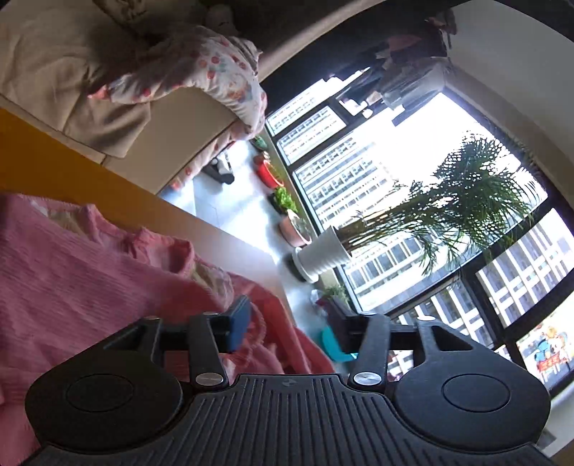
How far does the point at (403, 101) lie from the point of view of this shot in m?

Depth: 1.90 metres.

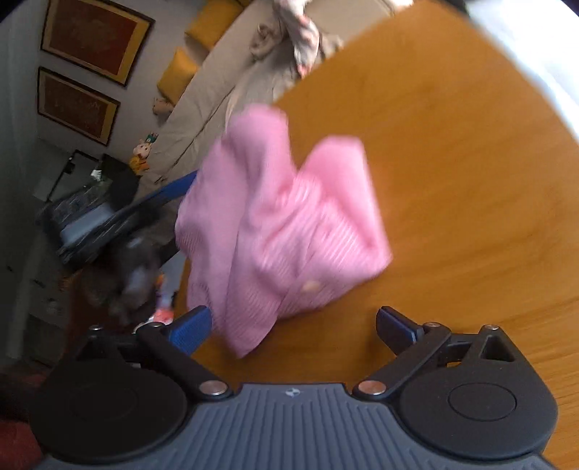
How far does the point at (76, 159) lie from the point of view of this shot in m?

Depth: 2.26 metres.

